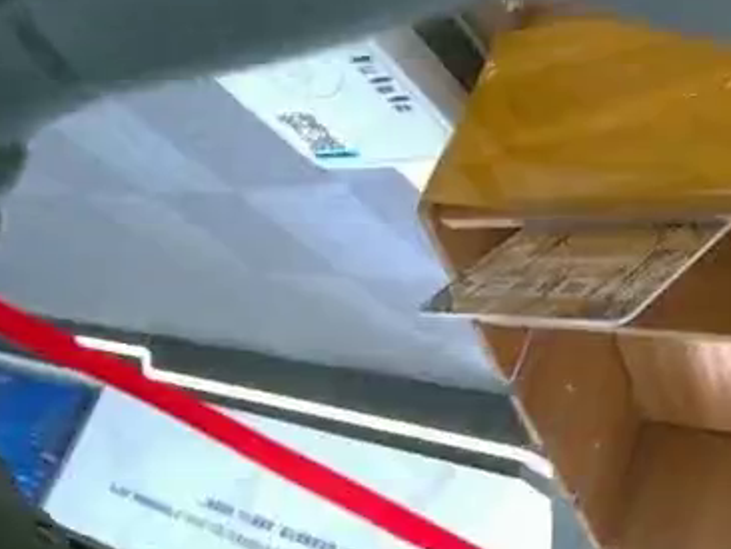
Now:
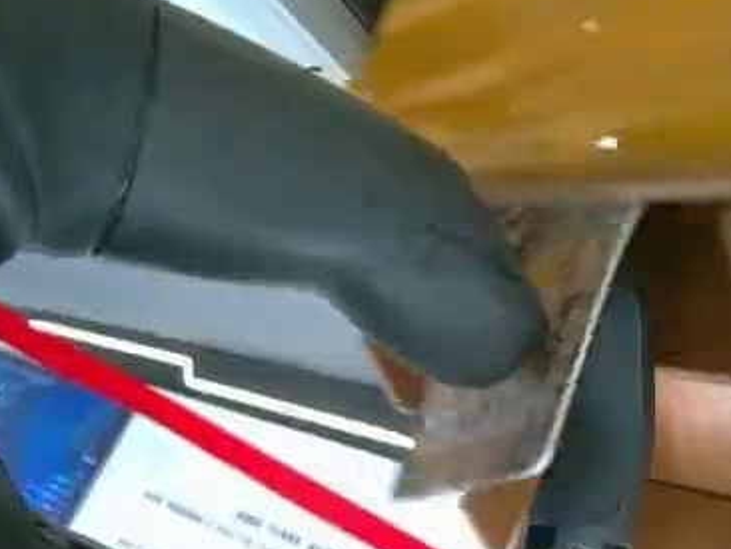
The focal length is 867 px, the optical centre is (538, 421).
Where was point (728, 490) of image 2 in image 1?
out of view
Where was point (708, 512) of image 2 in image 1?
out of view
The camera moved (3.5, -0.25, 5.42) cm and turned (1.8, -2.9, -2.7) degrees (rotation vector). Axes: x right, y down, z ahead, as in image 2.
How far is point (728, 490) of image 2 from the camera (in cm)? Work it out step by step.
Same point in image 1: out of view, so can't triangulate
Depth: about 24.6 cm
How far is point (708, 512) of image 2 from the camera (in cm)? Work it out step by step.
Same point in image 1: out of view, so can't triangulate
Depth: about 25.0 cm
